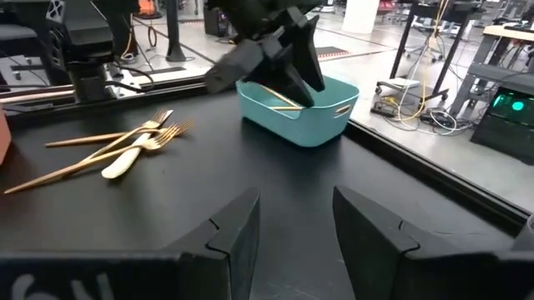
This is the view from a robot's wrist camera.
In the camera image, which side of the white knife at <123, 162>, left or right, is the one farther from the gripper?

Left

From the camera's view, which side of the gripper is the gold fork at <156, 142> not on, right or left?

Right

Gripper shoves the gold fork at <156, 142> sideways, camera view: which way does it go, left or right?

Left

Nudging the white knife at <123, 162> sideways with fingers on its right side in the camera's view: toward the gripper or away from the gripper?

Away from the gripper

